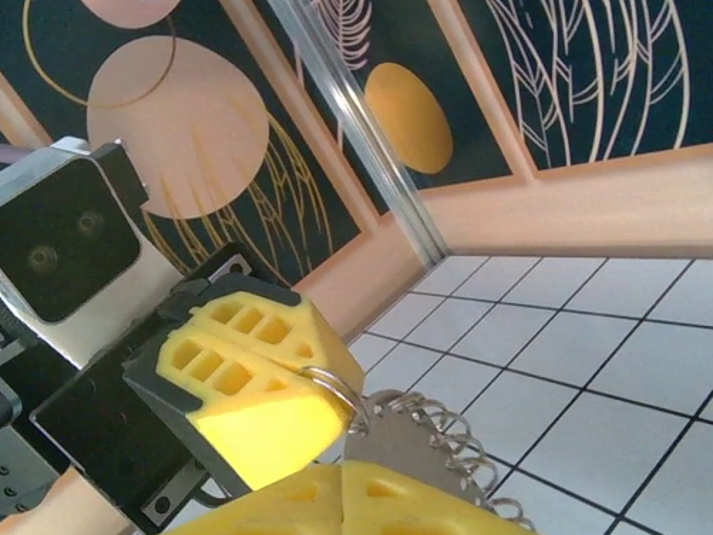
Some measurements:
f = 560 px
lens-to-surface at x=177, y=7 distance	78.4 cm
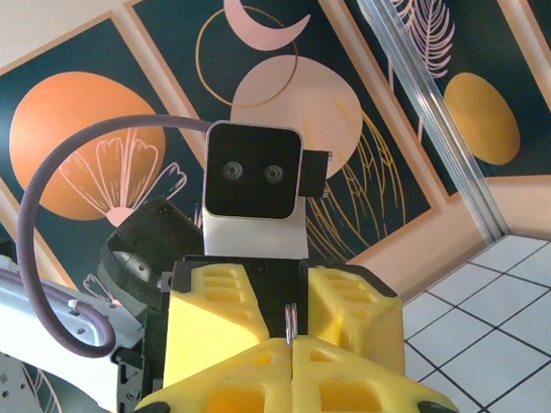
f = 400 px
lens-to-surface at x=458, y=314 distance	61.6 cm
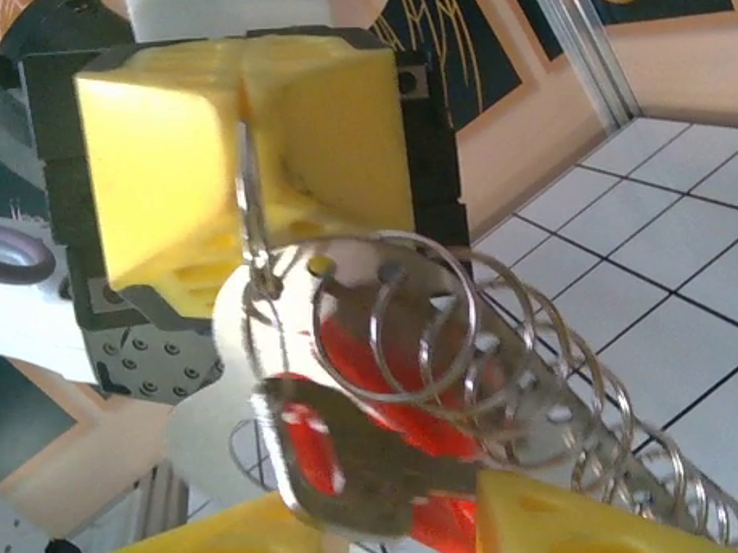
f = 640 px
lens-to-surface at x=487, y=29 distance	76.9 cm
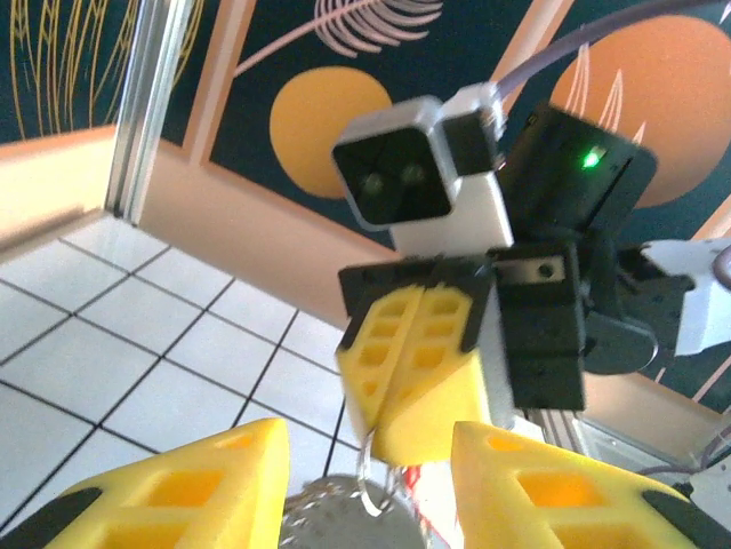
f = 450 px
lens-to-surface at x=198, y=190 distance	68.5 cm
